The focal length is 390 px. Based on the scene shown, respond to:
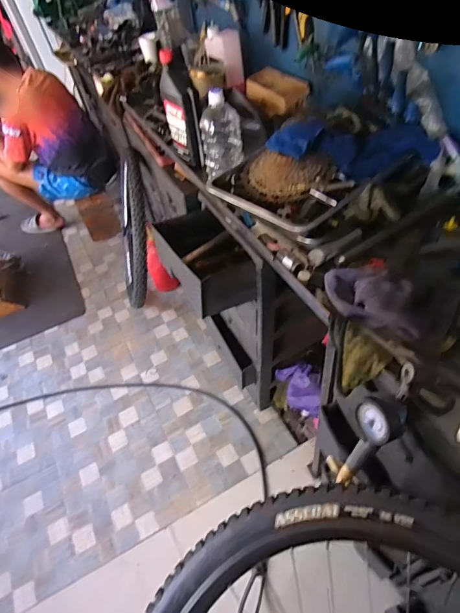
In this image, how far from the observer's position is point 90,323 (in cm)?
186.2

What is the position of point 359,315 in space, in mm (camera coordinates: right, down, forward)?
(204, 15, 607)

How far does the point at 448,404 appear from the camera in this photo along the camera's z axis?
53.4cm

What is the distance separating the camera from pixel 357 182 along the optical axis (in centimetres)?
73.9

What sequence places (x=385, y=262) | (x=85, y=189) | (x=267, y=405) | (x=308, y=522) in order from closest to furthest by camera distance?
(x=308, y=522) < (x=385, y=262) < (x=267, y=405) < (x=85, y=189)

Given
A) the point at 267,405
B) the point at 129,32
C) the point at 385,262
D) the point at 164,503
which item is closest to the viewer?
the point at 385,262

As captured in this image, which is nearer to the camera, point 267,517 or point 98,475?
point 267,517

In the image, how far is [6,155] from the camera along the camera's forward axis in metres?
1.89

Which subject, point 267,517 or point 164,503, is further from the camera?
point 164,503

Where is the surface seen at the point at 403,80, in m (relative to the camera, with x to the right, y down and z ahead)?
(0.333, -0.434, 0.743)

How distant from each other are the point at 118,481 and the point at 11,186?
175.7 centimetres

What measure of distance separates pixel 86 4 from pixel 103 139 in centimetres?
68.4

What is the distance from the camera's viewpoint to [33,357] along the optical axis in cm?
174.9

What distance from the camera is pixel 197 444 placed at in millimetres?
1409

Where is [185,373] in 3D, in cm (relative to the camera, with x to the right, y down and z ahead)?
(-18.6, 28.1, 162.2)

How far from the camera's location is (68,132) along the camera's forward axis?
1880mm

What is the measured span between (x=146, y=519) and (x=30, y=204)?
6.236ft

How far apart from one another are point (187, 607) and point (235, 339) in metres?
0.83

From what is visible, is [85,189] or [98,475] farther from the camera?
[85,189]

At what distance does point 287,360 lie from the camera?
1.26 metres

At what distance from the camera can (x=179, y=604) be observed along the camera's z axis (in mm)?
604

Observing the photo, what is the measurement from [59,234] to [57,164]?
20.01 inches

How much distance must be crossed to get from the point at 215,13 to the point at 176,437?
57.09 inches
